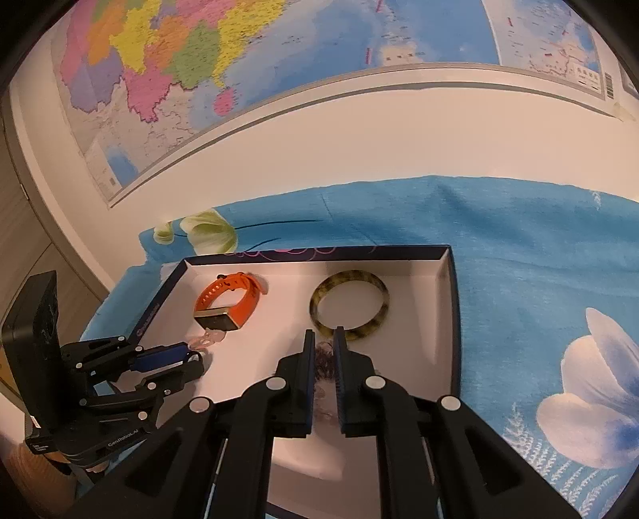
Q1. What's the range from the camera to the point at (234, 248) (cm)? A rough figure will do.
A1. Roughly 34 centimetres from the viewpoint.

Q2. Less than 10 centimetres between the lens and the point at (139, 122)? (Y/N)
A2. N

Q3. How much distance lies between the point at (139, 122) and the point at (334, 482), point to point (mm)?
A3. 472 millimetres

